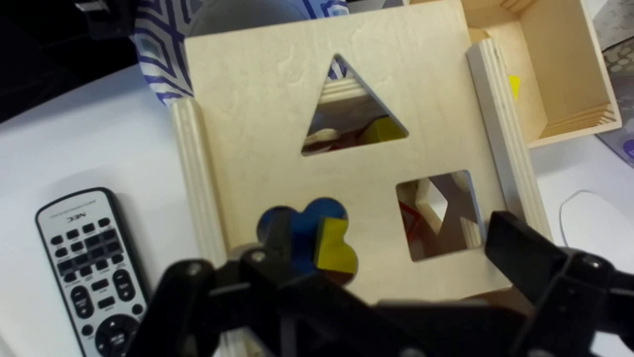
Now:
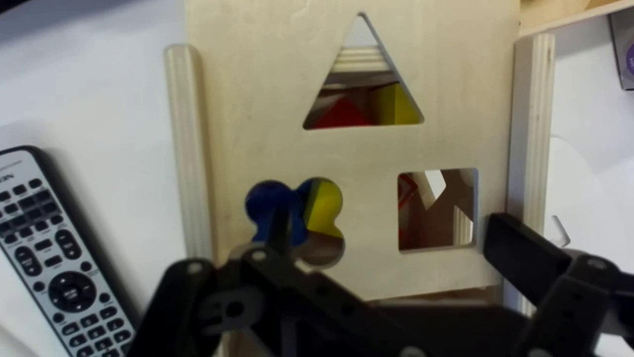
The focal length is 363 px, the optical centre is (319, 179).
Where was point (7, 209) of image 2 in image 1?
[72, 247]
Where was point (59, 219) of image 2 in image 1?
[120, 258]
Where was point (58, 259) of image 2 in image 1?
[112, 300]
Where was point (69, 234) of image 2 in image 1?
[126, 274]
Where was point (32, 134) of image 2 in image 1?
[107, 178]
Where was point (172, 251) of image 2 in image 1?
hidden
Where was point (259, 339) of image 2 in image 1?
on the gripper
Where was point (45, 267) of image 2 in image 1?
[97, 309]
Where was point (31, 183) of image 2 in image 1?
[100, 222]
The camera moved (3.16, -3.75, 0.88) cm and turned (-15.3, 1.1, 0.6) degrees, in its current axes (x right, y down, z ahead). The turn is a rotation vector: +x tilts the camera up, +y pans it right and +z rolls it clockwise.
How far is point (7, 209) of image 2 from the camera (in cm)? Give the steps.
In image 1: (72, 247)
Lens distortion: small
Corrected for the turn = (72, 247) rotated by (15.3, -1.1, -0.6) degrees = (66, 152)
Disparity in x = 66 - 7 = 59 px
Pixels from centre = 66 - 319 = -253 px
Depth = (focal length * move right - pixels from centre * move ahead) / disparity = (363 * 3.16 - (-253) * 0.88) / 59 = (1147.08 - (-222.64)) / 59 = 1369.72 / 59 = 23.2 cm
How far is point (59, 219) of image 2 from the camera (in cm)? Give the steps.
In image 1: (120, 258)
Lens distortion: small
Corrected for the turn = (120, 258) rotated by (15.3, -1.1, -0.6) degrees = (116, 162)
Disparity in x = 116 - 59 = 57 px
Pixels from centre = 116 - 319 = -203 px
Depth = (focal length * move right - pixels from centre * move ahead) / disparity = (363 * 3.16 - (-203) * 0.88) / 57 = (1147.08 - (-178.64)) / 57 = 1325.72 / 57 = 23.3 cm
